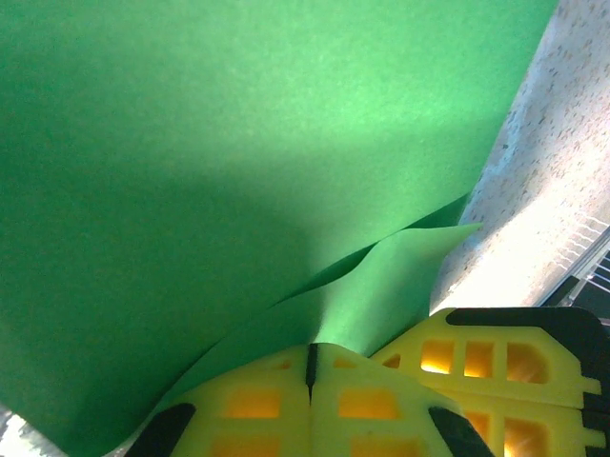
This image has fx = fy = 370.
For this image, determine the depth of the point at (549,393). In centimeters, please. 9.0
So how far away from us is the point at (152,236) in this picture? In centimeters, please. 5.0
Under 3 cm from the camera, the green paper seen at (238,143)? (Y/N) N
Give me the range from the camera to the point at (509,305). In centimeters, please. 26.1
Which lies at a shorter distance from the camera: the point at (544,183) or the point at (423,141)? point at (423,141)
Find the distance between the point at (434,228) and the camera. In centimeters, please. 9.8
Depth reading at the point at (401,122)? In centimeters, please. 7.0
